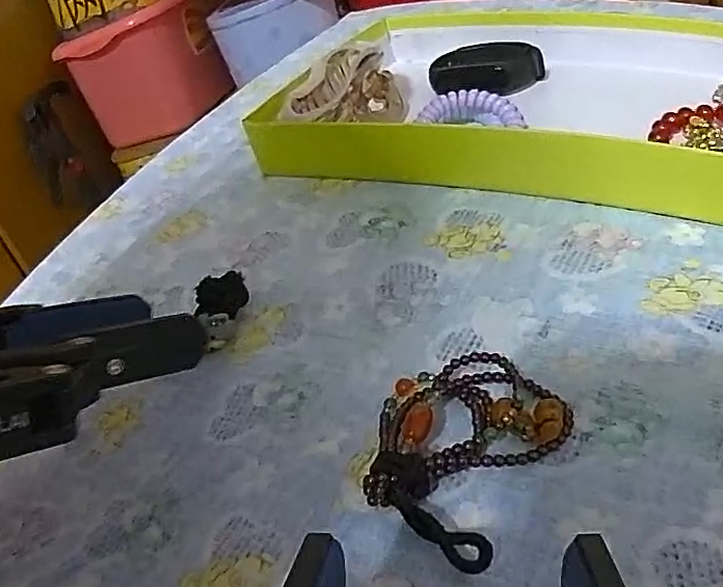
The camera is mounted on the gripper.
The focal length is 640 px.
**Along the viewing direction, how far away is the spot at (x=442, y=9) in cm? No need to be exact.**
50 cm.

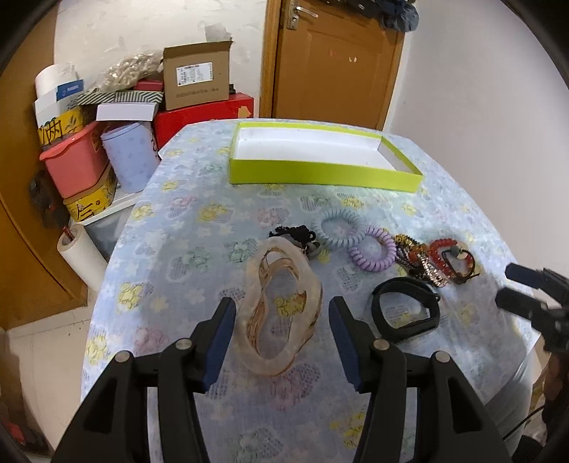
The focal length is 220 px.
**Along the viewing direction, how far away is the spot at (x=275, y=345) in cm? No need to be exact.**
14 cm.

